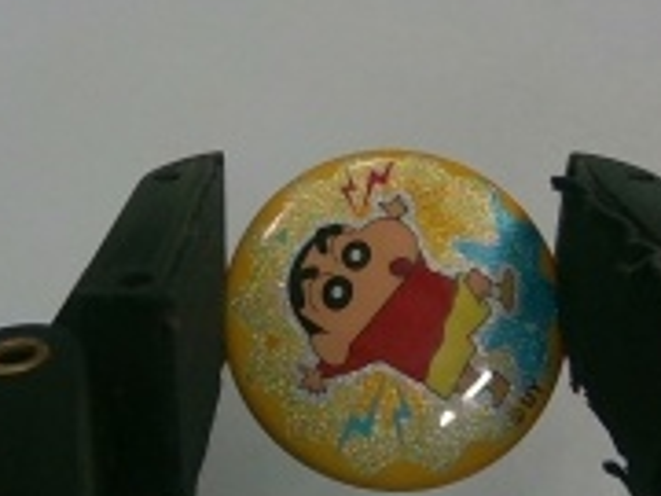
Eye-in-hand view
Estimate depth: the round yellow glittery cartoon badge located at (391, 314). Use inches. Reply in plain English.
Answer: The round yellow glittery cartoon badge located at (391, 314) lies at roughly 3.5 inches from the camera.
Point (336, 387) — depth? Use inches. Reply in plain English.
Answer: The camera sees point (336, 387) at a depth of 3.4 inches.
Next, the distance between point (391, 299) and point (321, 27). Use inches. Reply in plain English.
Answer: Point (321, 27) lies at a distance from point (391, 299) of about 7.1 inches.
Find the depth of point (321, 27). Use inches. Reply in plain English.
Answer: The range from the camera to point (321, 27) is 9.9 inches.
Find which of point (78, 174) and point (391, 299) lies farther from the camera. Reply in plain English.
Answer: When point (78, 174) and point (391, 299) are compared by camera distance, the farther is point (78, 174).
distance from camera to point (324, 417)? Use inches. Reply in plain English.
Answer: In camera coordinates, point (324, 417) has a depth of 3.4 inches.
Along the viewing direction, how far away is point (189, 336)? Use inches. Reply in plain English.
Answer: Point (189, 336) is at a depth of 3.1 inches.
